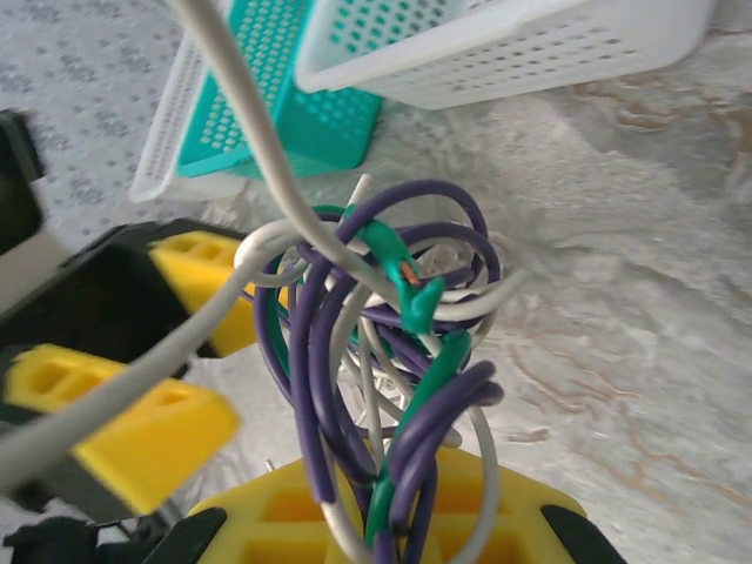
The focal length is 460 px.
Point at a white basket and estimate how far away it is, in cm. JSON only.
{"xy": [424, 53], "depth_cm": 21.4}
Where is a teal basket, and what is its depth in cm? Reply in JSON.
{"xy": [324, 128], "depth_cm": 38.3}
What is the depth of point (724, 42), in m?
0.217
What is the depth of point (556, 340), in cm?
23.7
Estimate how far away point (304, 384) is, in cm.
6.2
